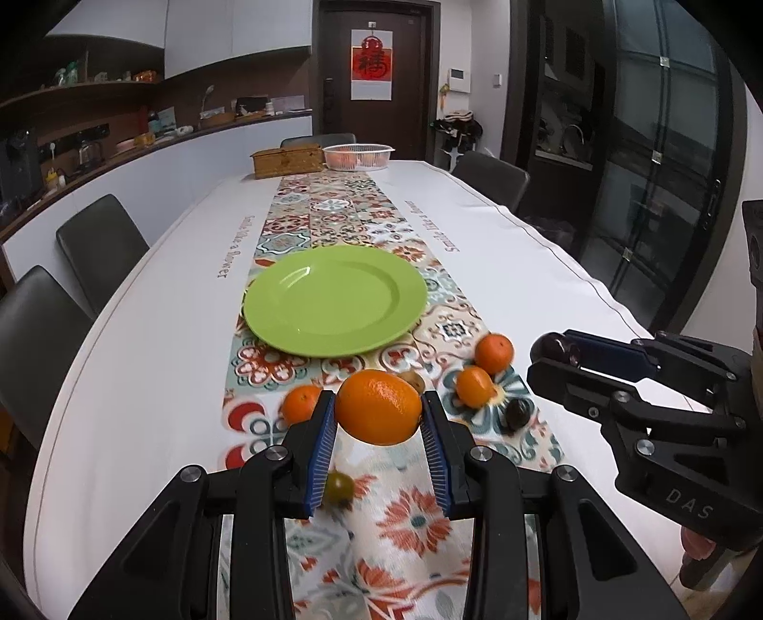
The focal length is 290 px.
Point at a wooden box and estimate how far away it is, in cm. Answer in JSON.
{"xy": [287, 161], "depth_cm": 90.2}
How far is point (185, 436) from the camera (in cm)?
21.2
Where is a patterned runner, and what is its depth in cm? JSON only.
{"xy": [334, 209], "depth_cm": 62.0}
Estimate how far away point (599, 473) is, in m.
0.183
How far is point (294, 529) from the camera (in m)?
0.165
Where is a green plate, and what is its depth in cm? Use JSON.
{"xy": [334, 300], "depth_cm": 35.6}
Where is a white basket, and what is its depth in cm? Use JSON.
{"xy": [357, 156], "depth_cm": 91.9}
